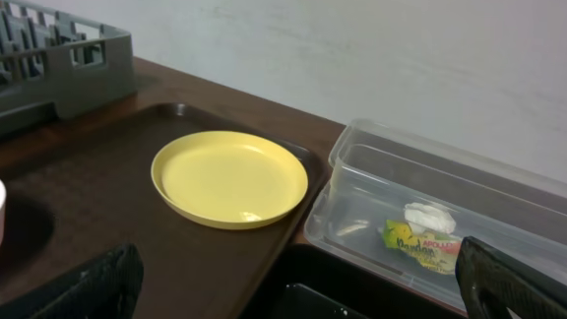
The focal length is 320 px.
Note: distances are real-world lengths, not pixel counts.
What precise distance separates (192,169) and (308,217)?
0.16 meters

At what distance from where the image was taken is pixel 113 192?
1.147 ft

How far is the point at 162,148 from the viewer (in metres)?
0.41

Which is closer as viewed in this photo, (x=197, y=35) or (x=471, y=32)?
(x=471, y=32)

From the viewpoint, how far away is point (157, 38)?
2.273 feet

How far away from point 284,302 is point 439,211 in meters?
0.20

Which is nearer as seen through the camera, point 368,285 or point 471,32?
point 368,285

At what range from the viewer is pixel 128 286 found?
0.304ft

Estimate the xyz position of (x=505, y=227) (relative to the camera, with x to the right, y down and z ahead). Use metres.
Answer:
(0.243, 0.075, 0.341)

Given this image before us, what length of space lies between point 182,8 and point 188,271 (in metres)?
0.55

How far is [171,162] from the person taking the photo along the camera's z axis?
1.311 feet

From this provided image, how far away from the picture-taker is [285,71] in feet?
2.01

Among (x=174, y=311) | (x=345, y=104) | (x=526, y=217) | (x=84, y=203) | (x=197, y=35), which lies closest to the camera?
(x=174, y=311)

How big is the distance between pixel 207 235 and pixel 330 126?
347mm

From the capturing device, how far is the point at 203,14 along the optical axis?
627 millimetres

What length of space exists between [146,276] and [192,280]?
3.8cm

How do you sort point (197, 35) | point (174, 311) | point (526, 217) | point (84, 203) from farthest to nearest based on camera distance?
point (197, 35)
point (526, 217)
point (84, 203)
point (174, 311)

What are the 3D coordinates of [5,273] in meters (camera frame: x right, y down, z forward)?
(-0.216, 0.088, 0.255)

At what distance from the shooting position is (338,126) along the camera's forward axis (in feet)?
1.97

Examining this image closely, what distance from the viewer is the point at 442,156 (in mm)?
355

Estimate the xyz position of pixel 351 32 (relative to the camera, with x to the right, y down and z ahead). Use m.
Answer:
(0.118, -0.217, 0.539)

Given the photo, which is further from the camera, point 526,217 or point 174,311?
point 526,217

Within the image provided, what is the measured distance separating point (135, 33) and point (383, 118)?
1.858 feet
